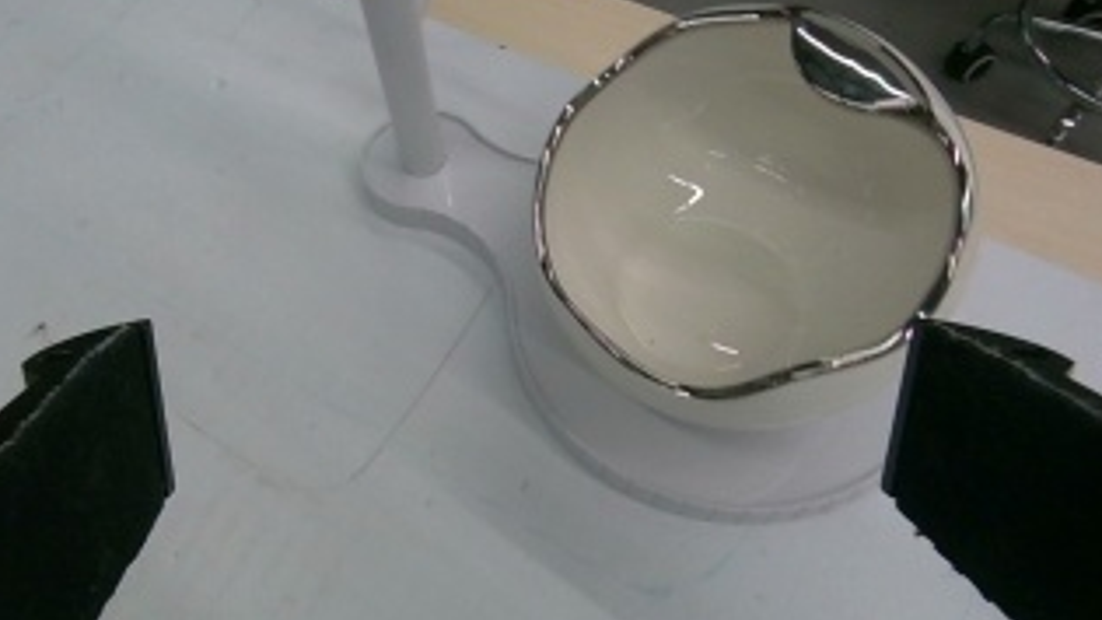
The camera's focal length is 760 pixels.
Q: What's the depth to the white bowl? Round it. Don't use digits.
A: twenty-nine centimetres
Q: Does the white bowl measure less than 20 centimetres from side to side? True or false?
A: true
